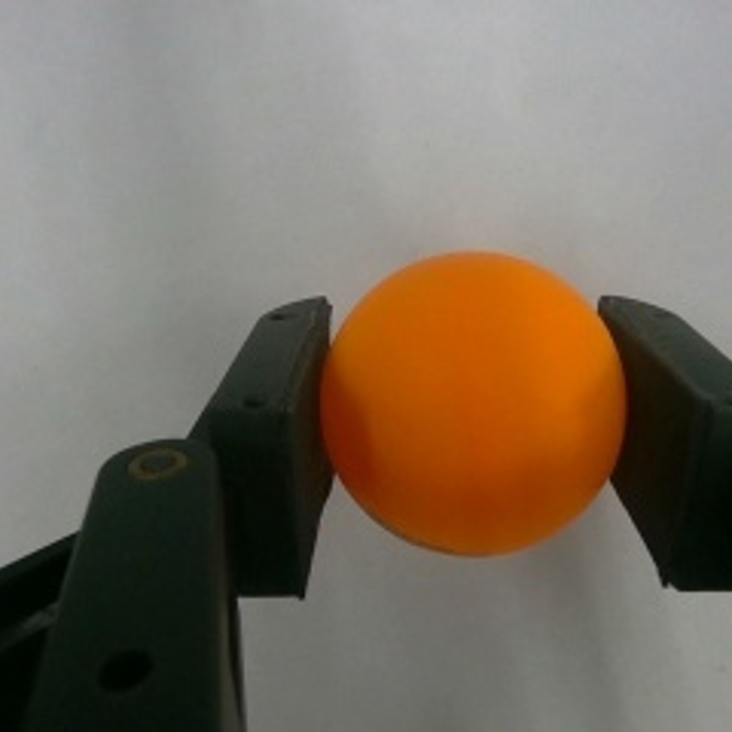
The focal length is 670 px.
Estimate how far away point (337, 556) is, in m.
0.127
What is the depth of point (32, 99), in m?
0.130
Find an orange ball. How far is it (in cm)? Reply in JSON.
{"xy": [474, 376], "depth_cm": 8.5}
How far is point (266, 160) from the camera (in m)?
0.128
